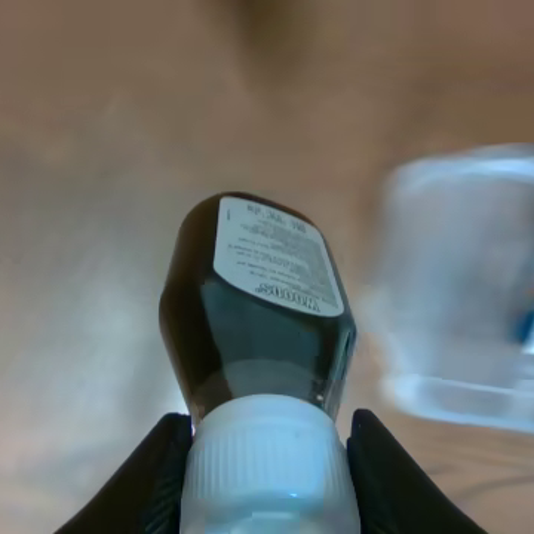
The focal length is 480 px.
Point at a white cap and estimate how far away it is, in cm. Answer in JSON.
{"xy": [267, 484], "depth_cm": 7.1}
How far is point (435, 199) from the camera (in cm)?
32.6
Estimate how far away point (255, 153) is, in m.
0.30
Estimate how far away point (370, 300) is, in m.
0.34
